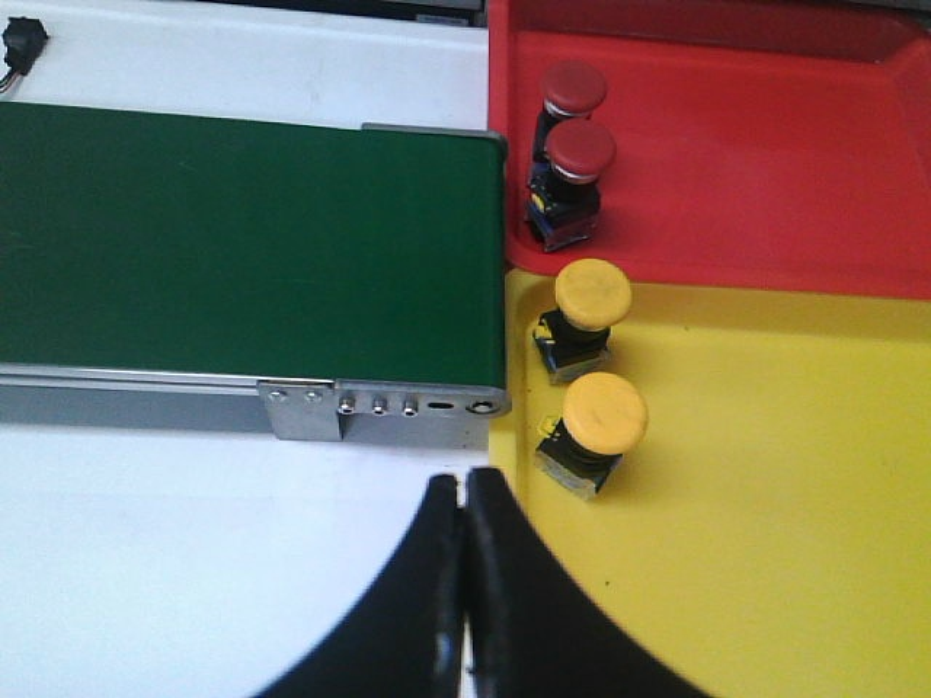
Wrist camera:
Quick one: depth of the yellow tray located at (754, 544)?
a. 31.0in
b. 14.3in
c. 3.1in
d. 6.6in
b.
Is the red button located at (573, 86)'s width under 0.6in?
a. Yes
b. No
b.
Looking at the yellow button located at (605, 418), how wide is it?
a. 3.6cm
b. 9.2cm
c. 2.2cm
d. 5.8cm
a.
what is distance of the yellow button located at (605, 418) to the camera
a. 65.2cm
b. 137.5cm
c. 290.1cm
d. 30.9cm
d.
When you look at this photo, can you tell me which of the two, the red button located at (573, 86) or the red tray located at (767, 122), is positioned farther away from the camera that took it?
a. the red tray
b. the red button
a.
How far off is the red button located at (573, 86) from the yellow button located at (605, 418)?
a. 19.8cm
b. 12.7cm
a.
